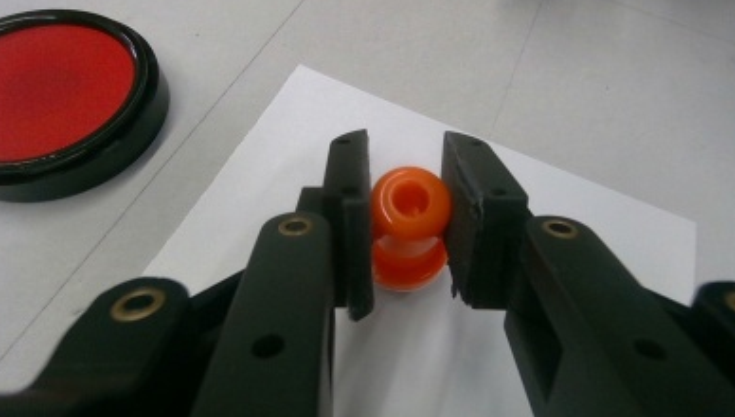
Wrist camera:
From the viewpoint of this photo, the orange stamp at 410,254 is 10 centimetres away.
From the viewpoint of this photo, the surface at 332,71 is 15 centimetres away.
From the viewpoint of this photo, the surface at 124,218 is 12 centimetres away.
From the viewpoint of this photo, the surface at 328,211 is 8 centimetres away.
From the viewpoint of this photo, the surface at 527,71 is 16 centimetres away.
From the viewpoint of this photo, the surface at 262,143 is 14 centimetres away.
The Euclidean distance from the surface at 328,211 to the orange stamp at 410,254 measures 3 centimetres.
